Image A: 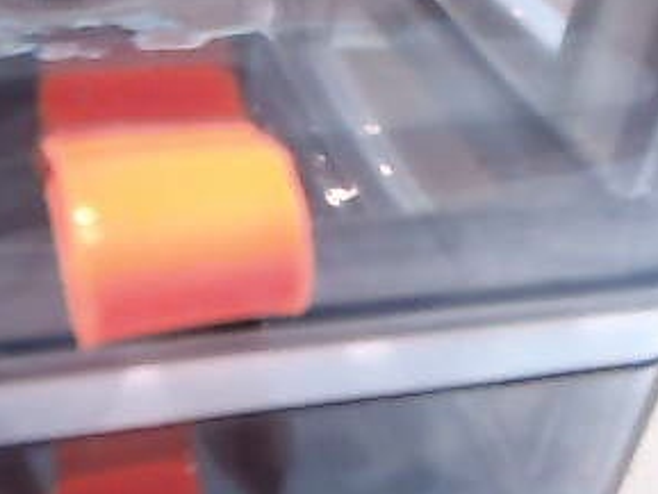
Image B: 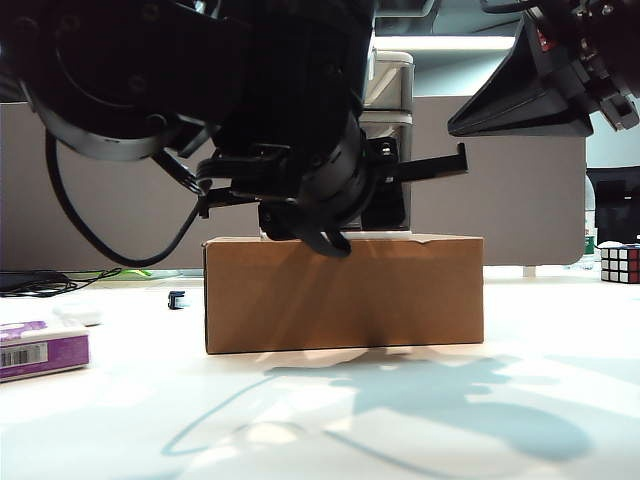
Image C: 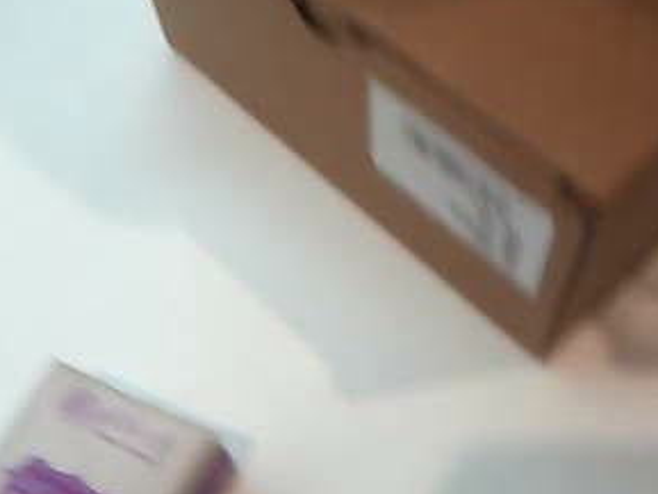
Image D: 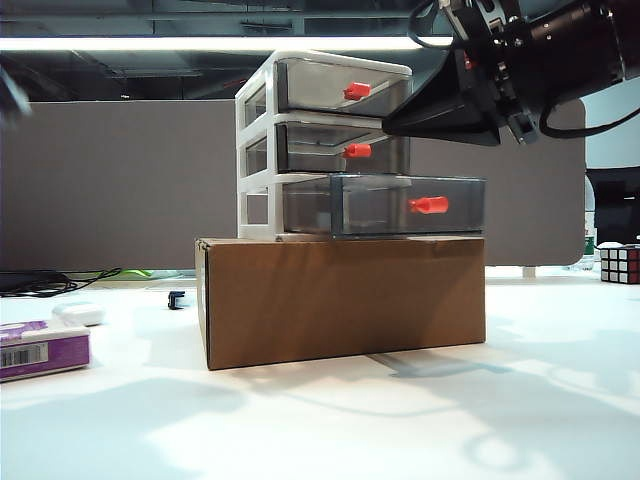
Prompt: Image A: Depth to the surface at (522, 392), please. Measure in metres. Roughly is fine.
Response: roughly 0.12 meters

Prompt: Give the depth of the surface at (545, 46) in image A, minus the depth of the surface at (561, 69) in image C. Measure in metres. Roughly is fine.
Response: -0.14 meters

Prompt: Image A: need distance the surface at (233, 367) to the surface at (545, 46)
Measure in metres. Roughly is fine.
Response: roughly 0.04 meters

